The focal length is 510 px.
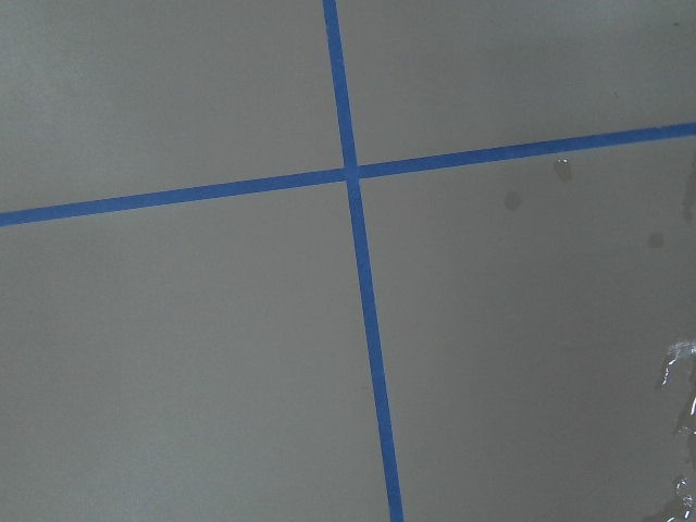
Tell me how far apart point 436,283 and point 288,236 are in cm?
11.7

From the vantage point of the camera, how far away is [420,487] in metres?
0.38

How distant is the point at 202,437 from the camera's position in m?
0.38

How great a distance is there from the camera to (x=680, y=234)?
38.1 cm

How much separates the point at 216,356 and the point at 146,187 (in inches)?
5.45

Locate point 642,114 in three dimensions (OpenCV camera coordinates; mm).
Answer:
(222, -113, 381)

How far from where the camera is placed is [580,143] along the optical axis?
0.38 meters

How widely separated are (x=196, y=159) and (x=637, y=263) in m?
0.34

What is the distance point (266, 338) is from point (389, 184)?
5.88 inches

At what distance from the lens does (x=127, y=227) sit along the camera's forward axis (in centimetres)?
38.3

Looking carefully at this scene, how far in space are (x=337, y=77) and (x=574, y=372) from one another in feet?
0.94

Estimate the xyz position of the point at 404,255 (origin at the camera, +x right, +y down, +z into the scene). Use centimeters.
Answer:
(4.2, -0.7, 38.3)

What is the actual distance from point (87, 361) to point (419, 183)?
0.29 m

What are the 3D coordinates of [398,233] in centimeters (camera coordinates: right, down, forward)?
(3.8, -2.3, 38.2)

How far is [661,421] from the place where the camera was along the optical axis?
38.3cm

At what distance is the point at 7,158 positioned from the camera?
0.38 m

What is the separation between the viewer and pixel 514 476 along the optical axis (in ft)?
1.26

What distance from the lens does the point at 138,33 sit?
38.2cm
